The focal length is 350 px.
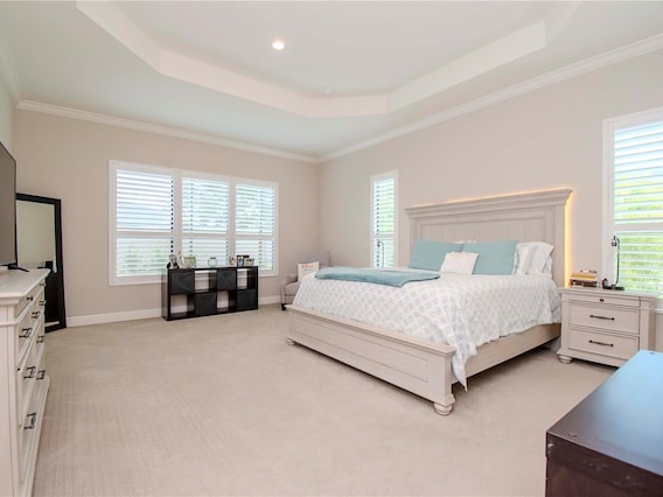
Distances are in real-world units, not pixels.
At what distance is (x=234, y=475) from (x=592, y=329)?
311 centimetres

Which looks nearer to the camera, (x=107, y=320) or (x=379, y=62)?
(x=379, y=62)

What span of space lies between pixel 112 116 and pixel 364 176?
12.3 ft

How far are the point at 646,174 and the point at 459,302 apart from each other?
2.23 metres

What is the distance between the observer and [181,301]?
522cm

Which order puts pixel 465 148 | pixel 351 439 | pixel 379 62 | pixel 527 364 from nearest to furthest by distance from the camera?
pixel 351 439, pixel 527 364, pixel 379 62, pixel 465 148

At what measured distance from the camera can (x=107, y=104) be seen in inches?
170

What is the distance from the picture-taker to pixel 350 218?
6204 millimetres

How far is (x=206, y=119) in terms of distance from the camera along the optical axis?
191 inches

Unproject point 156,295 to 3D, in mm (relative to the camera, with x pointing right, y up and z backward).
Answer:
(-2584, -699, -5179)

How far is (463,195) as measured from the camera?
14.6 ft

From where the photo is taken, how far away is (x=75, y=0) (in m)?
2.56

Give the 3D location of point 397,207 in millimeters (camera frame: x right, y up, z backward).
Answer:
(1003, 631, -5335)

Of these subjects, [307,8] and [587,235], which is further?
[587,235]

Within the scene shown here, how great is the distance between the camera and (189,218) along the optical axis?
541cm

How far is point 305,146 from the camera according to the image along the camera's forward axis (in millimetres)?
6123

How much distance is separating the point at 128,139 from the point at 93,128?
414 mm

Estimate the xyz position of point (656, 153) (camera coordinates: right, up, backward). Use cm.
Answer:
(279, 82, -302)

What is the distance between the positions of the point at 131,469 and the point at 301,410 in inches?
38.8

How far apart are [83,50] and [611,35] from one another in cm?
460

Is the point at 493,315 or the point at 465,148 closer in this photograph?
the point at 493,315

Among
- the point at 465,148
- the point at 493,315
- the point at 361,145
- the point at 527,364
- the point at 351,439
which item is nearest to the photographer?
the point at 351,439

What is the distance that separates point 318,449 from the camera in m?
1.86
